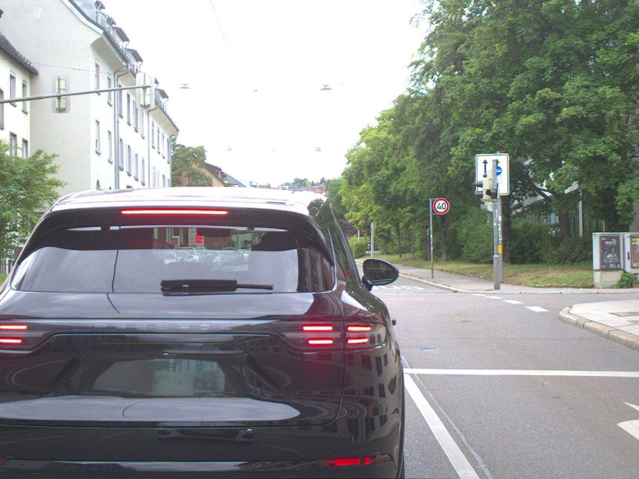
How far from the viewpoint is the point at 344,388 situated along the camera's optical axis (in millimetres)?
5466

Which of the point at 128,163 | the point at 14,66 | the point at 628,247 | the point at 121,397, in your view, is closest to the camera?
the point at 121,397

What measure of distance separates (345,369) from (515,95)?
3924 cm

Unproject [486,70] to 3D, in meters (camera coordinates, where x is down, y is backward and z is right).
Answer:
(-5.38, -43.73, 5.34)

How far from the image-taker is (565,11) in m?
40.7

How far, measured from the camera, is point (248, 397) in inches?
204

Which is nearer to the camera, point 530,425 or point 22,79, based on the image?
point 530,425

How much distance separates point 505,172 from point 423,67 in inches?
674

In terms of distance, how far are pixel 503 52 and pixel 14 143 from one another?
20393mm

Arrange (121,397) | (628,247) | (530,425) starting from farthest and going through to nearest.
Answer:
(628,247), (530,425), (121,397)

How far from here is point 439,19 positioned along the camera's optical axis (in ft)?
176

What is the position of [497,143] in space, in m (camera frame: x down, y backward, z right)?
(-3.08, -43.93, 5.71)

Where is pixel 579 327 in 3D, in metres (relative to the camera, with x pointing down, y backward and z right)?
(1.30, -20.25, 3.85)

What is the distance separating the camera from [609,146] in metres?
39.9

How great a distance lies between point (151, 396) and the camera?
533cm

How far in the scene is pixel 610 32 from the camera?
138ft

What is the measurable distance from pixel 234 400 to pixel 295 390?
24cm

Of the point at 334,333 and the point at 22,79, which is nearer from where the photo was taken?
the point at 334,333

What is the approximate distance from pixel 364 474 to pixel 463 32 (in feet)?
161

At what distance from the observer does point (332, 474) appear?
5.35 metres

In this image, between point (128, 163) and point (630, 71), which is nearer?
point (630, 71)

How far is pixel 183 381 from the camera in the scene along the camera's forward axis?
208 inches

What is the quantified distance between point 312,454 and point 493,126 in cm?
4179
